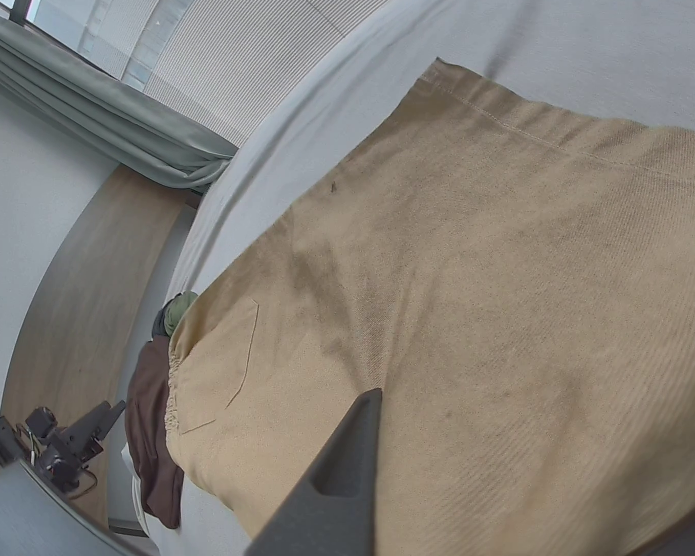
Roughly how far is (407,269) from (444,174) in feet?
0.219

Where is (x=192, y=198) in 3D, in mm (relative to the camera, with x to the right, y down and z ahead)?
(-824, -397, 1275)

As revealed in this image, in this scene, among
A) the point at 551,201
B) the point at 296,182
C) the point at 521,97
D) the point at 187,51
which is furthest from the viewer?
the point at 187,51

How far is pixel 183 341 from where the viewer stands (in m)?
0.333

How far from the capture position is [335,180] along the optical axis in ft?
0.784

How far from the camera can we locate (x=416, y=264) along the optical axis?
138mm

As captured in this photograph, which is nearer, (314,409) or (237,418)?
(314,409)

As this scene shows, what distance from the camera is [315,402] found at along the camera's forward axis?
5.81 inches

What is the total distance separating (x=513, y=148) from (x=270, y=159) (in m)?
0.487

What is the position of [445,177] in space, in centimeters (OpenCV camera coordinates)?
(5.9, -6.2, 14.9)

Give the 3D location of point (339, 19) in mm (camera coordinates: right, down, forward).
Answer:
(-71, -1021, 776)

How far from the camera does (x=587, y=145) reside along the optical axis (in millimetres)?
87

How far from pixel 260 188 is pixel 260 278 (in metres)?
0.254

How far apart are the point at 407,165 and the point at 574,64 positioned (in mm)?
136

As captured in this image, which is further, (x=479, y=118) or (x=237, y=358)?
(x=237, y=358)

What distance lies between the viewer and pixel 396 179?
181 millimetres

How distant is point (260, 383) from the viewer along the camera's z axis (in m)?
0.199

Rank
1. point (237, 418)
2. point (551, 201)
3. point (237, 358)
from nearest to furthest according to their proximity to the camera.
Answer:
point (551, 201) < point (237, 418) < point (237, 358)

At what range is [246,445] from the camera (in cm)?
17.2

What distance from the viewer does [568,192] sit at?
90 millimetres

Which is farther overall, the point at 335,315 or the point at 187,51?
the point at 187,51

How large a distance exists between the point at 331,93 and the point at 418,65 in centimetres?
22.9

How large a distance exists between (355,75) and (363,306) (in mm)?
410
